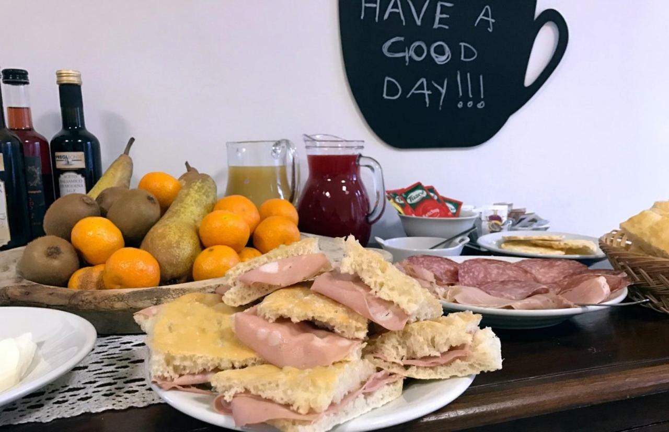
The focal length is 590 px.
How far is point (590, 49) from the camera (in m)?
1.328
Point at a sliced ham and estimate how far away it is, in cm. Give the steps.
Location: (276, 410)
Edges: (217, 411), (401, 377)
Size in the image = sqrt((401 - 217)^2 + (411 - 377)^2) = 187 px
Actual size: about 13.3 cm
Depth = focal length * actual size / size in the image = 590 * 13.3 / 187 = 42.0 cm
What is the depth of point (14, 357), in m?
0.489
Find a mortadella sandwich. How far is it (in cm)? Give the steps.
Location: (438, 348)
Edges: (365, 352), (499, 345)
Size in the image = sqrt((499 - 365)^2 + (352 - 345)^2) = 134 px
Actual size: about 11.1 cm
Depth = focal length * actual size / size in the image = 590 * 11.1 / 134 = 48.9 cm
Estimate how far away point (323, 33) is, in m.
1.090
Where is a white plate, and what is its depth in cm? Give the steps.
Location: (525, 315)
Edges: (441, 301), (622, 300)
Size in the image = sqrt((622 - 441)^2 + (301 - 300)^2) = 181 px
Actual size: about 18.4 cm
Depth = focal length * actual size / size in the image = 590 * 18.4 / 181 = 60.0 cm
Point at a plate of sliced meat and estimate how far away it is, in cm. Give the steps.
Location: (518, 287)
Edges: (397, 265), (626, 295)
Size in the image = sqrt((626 - 397)^2 + (295 - 265)^2) = 231 px
Actual size: about 25.5 cm
Depth = focal length * actual size / size in the image = 590 * 25.5 / 231 = 65.1 cm
